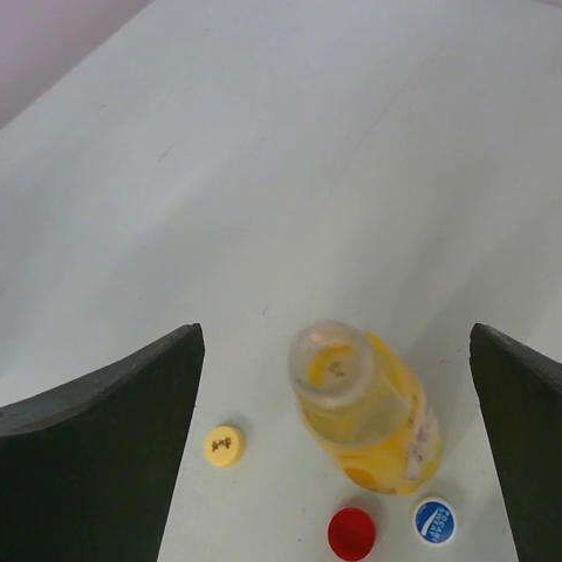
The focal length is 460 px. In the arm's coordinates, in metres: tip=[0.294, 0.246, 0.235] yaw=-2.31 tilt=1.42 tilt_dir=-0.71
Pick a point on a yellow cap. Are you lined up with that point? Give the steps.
Yellow cap: pixel (223, 444)
Spot straight below the gripper: (344, 355)
Gap right in the image: about -0.128 m
Gap up in the image: about 0.008 m, after correcting for the viewing angle (in raw pixels, the point is below the landing spot)
Image right, in the arm's axes = (cos(yaw), sin(yaw)) = (cos(-2.31), sin(-2.31)) = (-0.674, -0.739)
Image up, in the arm's axes = (-sin(yaw), cos(yaw)) = (0.739, -0.674)
Move = gap right * image right + gap up * image up = -0.128 * (-0.674, -0.739) + 0.008 * (0.739, -0.674) = (0.092, 0.089) m
New position = tip + move = (0.294, 0.246) + (0.092, 0.089) = (0.386, 0.335) m
Length of the move = sqrt(0.092^2 + 0.089^2) = 0.128 m
Lined up (within 0.02 m)? 0.128 >= 0.02, so no
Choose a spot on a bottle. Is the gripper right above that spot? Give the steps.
Bottle: pixel (365, 412)
Spot straight below the gripper: (344, 355)
Gap right in the image: about 0.004 m
Gap up in the image: about -0.016 m
Image right, in the arm's axes = (cos(yaw), sin(yaw)) = (cos(-2.31), sin(-2.31)) = (-0.674, -0.739)
Image up, in the arm's axes = (-sin(yaw), cos(yaw)) = (0.739, -0.674)
Move = gap right * image right + gap up * image up = 0.004 * (-0.674, -0.739) + (-0.016) * (0.739, -0.674) = (-0.015, 0.008) m
New position = tip + move = (0.294, 0.246) + (-0.015, 0.008) = (0.279, 0.254) m
Length of the move = sqrt((-0.015)^2 + 0.008^2) = 0.017 m
Lined up (within 0.02 m)? 0.017 < 0.02, so yes
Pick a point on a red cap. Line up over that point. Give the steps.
Red cap: pixel (350, 527)
Spot straight below the gripper: (344, 355)
Gap right in the image: about -0.031 m
Gap up in the image: about -0.049 m
Image right, in the arm's axes = (cos(yaw), sin(yaw)) = (cos(-2.31), sin(-2.31)) = (-0.674, -0.739)
Image up, in the arm's axes = (-sin(yaw), cos(yaw)) = (0.739, -0.674)
Move = gap right * image right + gap up * image up = -0.031 * (-0.674, -0.739) + (-0.049) * (0.739, -0.674) = (-0.015, 0.056) m
New position = tip + move = (0.294, 0.246) + (-0.015, 0.056) = (0.279, 0.302) m
Length of the move = sqrt((-0.015)^2 + 0.056^2) = 0.058 m
Lined up before the move (within 0.02 m)? 0.058 >= 0.02, so no
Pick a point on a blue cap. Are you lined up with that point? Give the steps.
Blue cap: pixel (433, 520)
Spot straight below the gripper: (344, 355)
Gap right in the image: about 0.024 m
Gap up in the image: about -0.046 m
Image right, in the arm's axes = (cos(yaw), sin(yaw)) = (cos(-2.31), sin(-2.31)) = (-0.674, -0.739)
Image up, in the arm's axes = (-sin(yaw), cos(yaw)) = (0.739, -0.674)
Move = gap right * image right + gap up * image up = 0.024 * (-0.674, -0.739) + (-0.046) * (0.739, -0.674) = (-0.050, 0.013) m
New position = tip + move = (0.294, 0.246) + (-0.050, 0.013) = (0.244, 0.259) m
Length of the move = sqrt((-0.050)^2 + 0.013^2) = 0.052 m
Lined up (within 0.02 m)? 0.052 >= 0.02, so no
